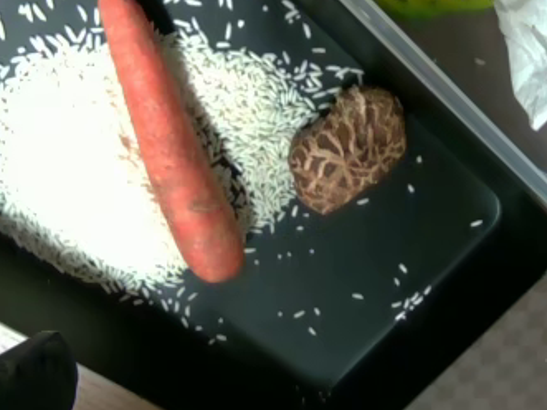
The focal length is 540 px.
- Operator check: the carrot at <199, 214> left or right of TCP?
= left
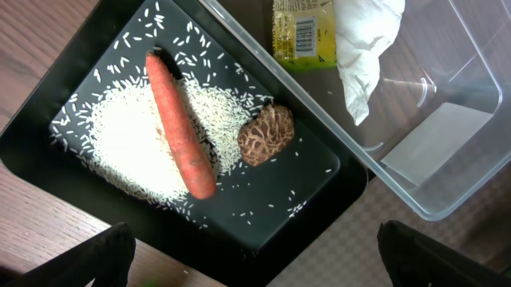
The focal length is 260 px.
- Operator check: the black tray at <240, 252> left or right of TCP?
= left
